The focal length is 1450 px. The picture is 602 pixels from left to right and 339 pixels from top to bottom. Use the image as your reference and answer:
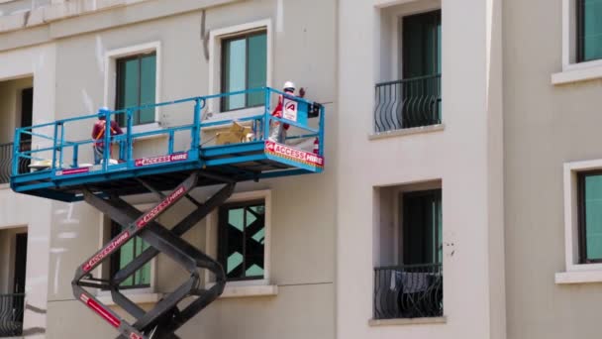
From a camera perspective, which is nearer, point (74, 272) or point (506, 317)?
point (506, 317)

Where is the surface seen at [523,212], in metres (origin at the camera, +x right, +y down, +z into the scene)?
(3.97, 0.77, 26.00)

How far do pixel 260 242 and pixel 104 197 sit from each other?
3.51 metres

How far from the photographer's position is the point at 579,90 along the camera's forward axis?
84.1 ft

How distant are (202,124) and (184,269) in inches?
133

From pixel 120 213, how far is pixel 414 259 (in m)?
6.08

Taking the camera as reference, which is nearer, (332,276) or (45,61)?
(332,276)

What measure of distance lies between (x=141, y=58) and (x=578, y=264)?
455 inches

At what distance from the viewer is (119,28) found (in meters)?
32.2

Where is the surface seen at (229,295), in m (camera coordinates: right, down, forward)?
(-1.43, 2.51, 28.91)

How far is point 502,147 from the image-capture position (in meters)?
26.5

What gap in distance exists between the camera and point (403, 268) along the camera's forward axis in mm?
27016

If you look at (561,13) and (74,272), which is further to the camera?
(74,272)

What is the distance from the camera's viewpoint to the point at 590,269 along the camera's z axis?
24.9 metres

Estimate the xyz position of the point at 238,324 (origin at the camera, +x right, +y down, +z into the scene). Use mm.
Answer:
(-1245, 3069, 28812)

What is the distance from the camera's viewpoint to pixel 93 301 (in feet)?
95.2

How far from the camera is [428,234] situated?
90.7 ft

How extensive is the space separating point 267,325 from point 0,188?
8.47 metres

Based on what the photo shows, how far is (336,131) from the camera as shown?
2823 cm

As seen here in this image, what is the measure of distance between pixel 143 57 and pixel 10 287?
6.39m

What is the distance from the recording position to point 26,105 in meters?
35.0
